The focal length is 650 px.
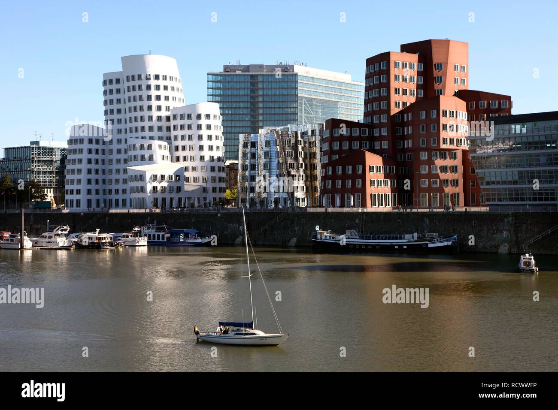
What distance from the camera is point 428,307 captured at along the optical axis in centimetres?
6644

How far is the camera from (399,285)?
261 ft

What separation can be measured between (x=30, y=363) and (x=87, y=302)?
24.0 meters

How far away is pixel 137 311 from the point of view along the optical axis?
217 feet

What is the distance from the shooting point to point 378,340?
5322 cm

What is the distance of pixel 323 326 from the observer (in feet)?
192

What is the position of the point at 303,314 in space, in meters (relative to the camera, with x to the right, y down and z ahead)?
(2.40, 10.67, 63.72)

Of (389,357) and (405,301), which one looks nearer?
(389,357)

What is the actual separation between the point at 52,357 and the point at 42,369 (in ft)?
8.99

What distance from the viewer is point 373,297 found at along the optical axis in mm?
72250

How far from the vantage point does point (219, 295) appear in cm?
7512

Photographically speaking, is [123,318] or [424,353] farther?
[123,318]

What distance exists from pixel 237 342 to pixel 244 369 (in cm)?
571

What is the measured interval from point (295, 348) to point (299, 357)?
2.30 metres

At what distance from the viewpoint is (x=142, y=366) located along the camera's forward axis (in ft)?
152

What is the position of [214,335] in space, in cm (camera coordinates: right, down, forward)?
(-515, 1043, 5225)

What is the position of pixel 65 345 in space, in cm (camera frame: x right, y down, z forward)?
(-1708, 1128, 5238)

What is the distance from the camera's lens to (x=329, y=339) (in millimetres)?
53594

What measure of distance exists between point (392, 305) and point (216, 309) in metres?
18.1

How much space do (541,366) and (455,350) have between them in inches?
257
